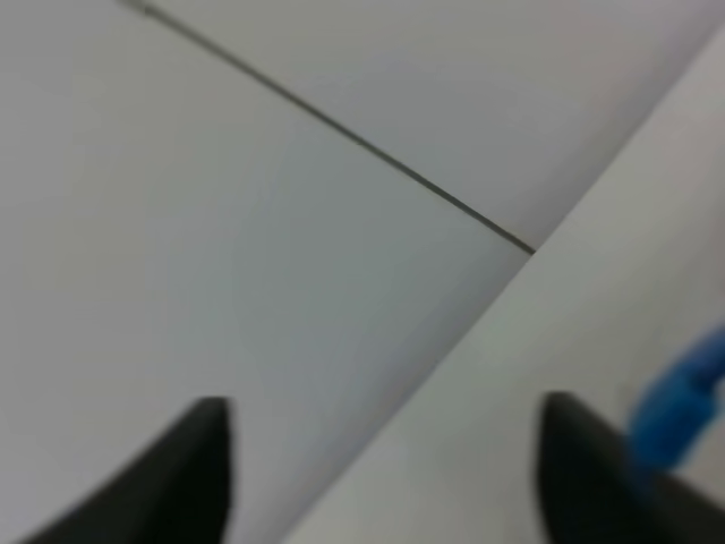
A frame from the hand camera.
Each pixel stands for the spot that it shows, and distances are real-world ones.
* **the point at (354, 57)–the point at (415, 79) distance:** 3.0 centimetres
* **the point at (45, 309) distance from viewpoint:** 27.4 centimetres
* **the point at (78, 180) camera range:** 29.2 centimetres
